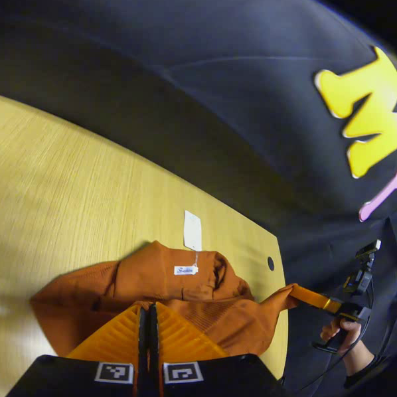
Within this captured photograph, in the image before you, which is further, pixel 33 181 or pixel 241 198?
pixel 241 198

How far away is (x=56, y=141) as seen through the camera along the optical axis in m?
0.27

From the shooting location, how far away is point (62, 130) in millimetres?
284

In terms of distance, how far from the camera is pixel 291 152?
0.43 m

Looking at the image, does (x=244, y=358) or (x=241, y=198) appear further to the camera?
(x=241, y=198)

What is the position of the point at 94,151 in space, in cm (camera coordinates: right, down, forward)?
(-16.9, -9.3, 31.6)

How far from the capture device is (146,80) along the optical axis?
26.3 centimetres

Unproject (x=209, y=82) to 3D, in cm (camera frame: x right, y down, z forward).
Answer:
(2.8, -19.8, 27.9)

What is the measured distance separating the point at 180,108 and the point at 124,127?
0.344ft

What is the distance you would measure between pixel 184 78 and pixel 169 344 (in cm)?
33.8

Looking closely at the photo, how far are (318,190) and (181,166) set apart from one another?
1.343 ft

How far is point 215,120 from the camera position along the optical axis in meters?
0.35

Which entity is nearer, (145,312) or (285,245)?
(145,312)

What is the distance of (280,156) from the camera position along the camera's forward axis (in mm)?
443

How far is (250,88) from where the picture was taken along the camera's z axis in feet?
0.96

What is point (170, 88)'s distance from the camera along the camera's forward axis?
28.1cm

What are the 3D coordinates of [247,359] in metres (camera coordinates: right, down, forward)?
(0.026, 0.071, 0.061)

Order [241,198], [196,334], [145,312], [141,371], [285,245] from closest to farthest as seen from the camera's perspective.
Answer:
[141,371] → [196,334] → [145,312] → [241,198] → [285,245]

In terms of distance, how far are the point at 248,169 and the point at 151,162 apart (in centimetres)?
21.6

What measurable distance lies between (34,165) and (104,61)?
0.638 ft

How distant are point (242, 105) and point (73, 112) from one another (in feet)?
0.92

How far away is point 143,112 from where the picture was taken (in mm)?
316

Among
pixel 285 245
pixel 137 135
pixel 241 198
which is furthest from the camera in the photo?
pixel 285 245
